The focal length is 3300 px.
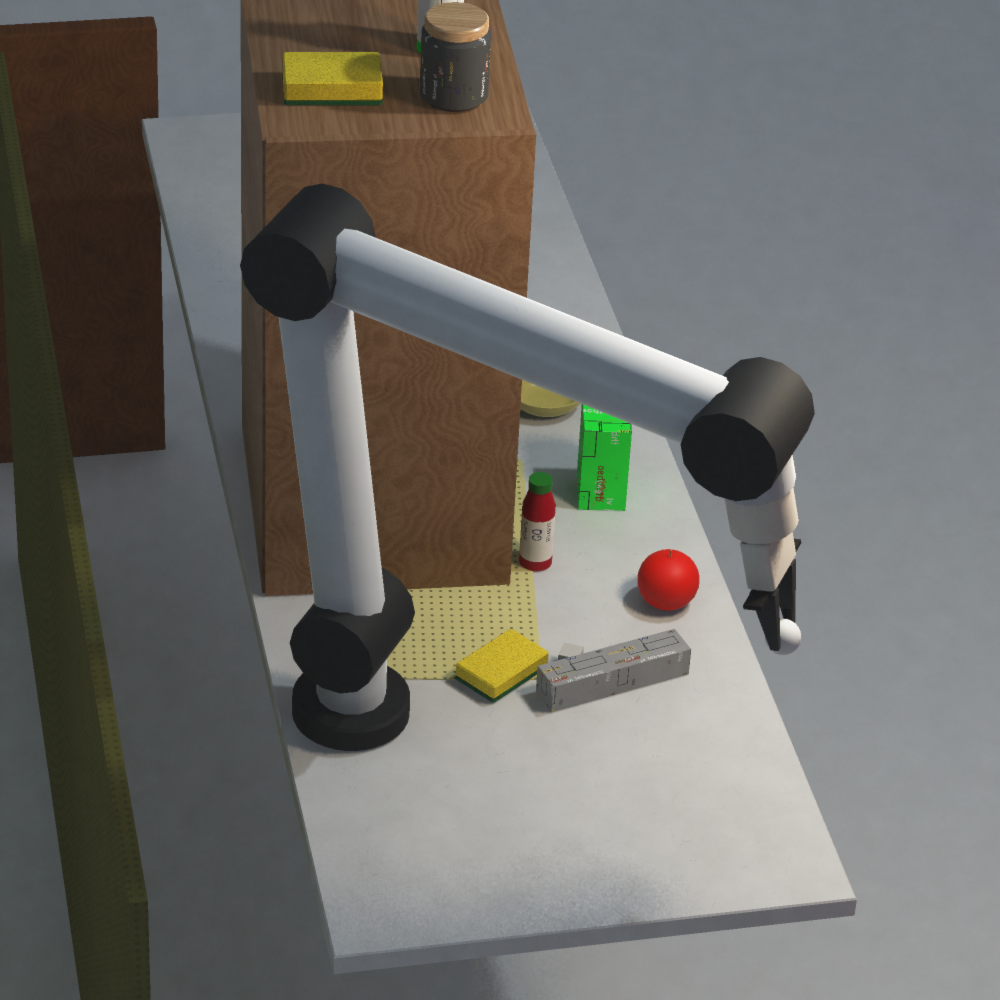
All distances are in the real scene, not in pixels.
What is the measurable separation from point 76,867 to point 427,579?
73.3 centimetres

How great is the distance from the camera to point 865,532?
224.91 inches

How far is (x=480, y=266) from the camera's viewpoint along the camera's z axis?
153.24 inches

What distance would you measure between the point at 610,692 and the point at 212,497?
71.81 inches

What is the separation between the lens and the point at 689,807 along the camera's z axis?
3.865 m

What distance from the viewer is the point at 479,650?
403.7cm

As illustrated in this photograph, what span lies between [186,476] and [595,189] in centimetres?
125.2

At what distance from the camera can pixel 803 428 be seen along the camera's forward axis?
3.482 m

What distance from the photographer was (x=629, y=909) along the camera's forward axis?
3722 mm

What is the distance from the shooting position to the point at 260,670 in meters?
5.343

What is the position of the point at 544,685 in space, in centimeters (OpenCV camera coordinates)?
(5.4, 22.4, 399.1)

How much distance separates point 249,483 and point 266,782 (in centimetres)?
92.9

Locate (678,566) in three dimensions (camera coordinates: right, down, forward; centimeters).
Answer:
(22.3, 8.3, 412.0)

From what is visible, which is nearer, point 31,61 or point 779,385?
point 779,385

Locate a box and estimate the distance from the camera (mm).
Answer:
(603,461), 4276 mm

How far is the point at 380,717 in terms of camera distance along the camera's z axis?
3.916 metres

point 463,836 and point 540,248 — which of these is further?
point 540,248

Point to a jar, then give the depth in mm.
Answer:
(455, 57), 3780 mm
